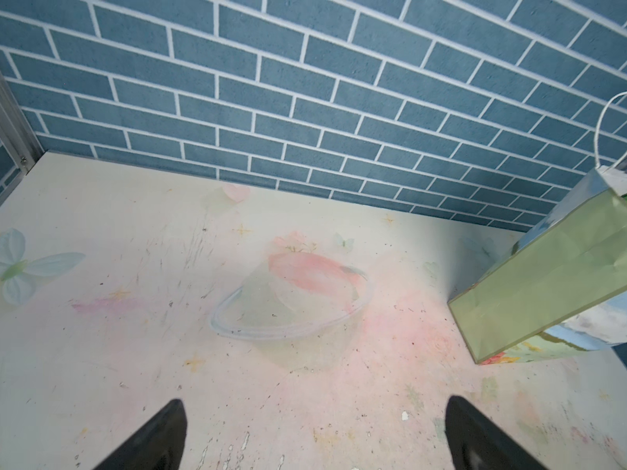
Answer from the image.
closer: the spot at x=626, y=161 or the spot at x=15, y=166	spot at x=15, y=166
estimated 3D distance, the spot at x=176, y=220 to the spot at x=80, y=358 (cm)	21
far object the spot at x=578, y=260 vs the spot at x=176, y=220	spot at x=176, y=220
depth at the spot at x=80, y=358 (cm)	29
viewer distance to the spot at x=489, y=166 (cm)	58
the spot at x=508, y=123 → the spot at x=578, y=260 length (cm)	31
